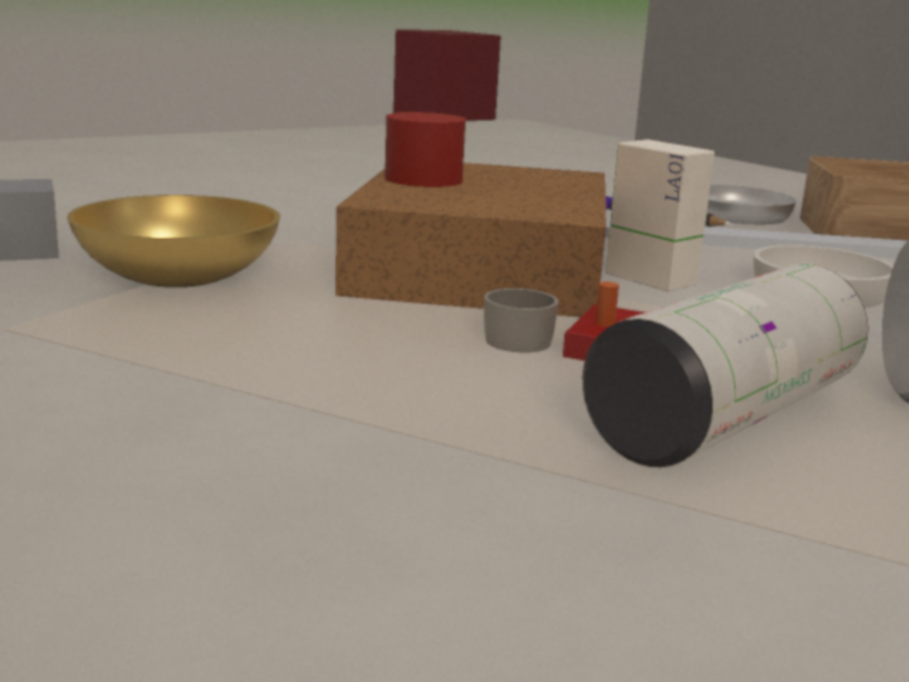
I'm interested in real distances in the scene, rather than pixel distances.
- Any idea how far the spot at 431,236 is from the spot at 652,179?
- 0.139 m
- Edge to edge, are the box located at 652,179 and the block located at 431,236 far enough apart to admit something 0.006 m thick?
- no
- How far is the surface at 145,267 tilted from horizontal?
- 51 deg
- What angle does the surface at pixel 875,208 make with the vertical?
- 0 deg
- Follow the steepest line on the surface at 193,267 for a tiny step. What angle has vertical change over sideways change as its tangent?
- 51 deg
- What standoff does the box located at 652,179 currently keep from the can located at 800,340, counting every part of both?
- 0.121 m
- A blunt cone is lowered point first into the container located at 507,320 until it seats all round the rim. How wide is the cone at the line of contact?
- 0.031 m
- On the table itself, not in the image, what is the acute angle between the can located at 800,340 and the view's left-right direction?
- 46 deg
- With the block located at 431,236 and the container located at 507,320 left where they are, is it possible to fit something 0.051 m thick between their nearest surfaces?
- no
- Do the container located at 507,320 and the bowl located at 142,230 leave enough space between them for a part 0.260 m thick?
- no
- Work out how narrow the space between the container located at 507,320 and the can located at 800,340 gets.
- 0.070 m
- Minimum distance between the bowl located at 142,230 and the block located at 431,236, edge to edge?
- 0.036 m
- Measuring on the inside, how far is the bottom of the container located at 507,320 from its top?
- 0.019 m
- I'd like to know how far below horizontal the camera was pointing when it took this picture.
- 19 deg
